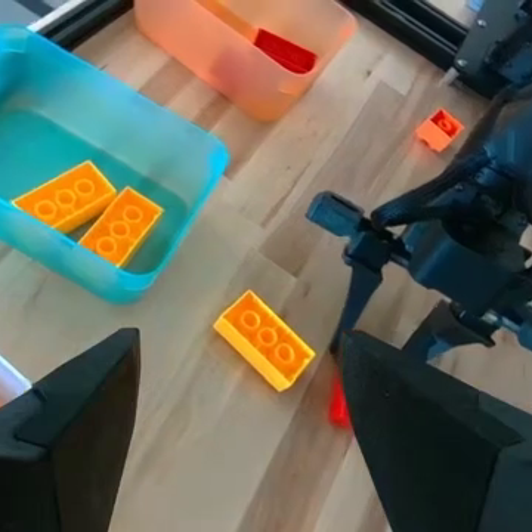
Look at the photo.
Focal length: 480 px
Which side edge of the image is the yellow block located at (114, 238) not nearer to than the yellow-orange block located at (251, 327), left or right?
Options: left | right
right
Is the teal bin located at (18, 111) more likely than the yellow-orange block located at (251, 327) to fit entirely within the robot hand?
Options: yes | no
no
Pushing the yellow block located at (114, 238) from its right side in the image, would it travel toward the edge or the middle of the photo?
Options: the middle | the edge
the edge
